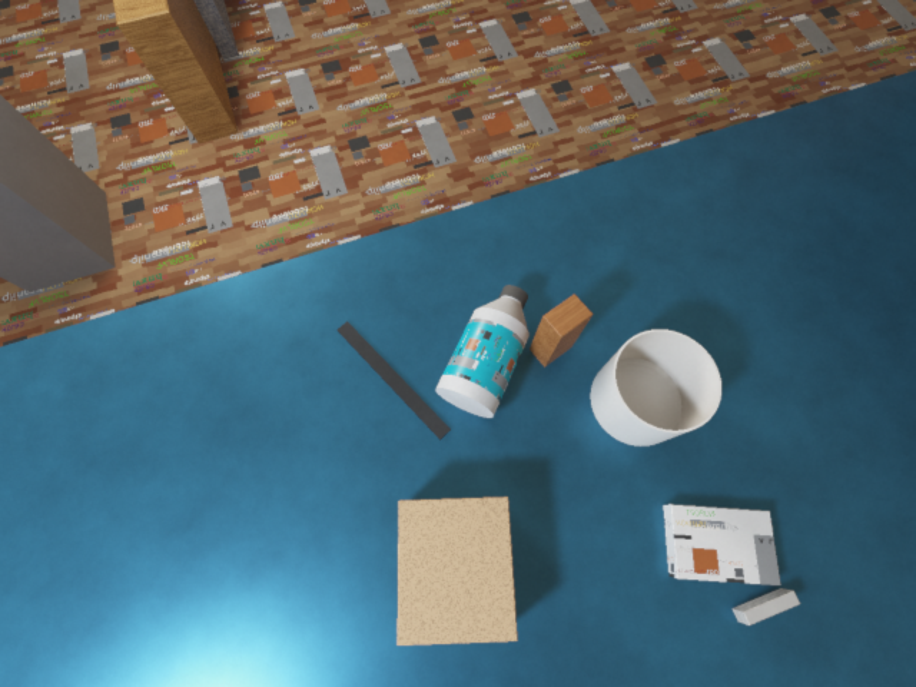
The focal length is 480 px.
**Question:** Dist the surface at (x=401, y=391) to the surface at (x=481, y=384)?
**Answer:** Around 10.5cm.

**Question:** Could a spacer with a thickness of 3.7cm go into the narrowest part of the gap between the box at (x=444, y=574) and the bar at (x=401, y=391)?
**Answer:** Yes.

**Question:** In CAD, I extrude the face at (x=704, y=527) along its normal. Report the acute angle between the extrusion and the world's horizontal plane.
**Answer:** Around 90°.

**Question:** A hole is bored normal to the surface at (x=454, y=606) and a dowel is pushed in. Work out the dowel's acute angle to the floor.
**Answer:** Around 90°.

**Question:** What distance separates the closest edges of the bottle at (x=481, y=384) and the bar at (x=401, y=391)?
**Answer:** Around 1.8cm.

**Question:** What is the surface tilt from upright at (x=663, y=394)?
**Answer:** Around 90°.

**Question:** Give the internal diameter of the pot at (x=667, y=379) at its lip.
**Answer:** Around 9.7cm.

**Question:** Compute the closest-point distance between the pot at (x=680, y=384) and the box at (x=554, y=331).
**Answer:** Around 4.1cm.

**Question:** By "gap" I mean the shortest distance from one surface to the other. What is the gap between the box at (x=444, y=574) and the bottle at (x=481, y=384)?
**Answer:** Around 8.0cm.

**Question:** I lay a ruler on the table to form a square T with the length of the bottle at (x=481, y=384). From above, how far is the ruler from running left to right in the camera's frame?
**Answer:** Around 25°.

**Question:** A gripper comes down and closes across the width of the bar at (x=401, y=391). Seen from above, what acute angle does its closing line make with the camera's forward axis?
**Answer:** Around 46°.

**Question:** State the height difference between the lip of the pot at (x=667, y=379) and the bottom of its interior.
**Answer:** Around 8.1cm.

